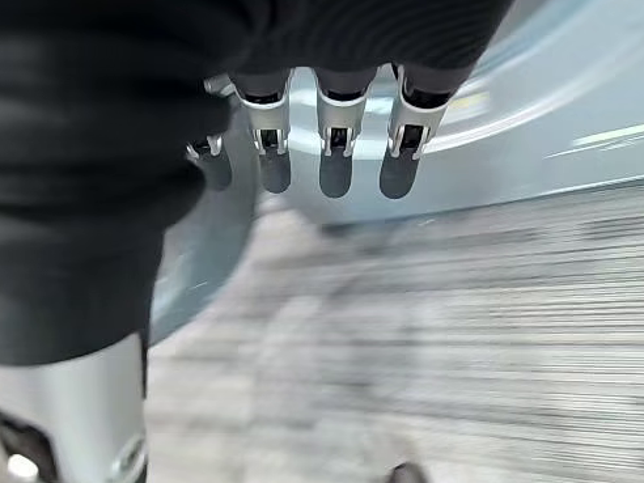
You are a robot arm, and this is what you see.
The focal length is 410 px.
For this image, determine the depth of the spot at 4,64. Roughly 4.2 centimetres.
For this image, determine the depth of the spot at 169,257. Roughly 28.6 centimetres.
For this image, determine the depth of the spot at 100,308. Roughly 5.8 centimetres.
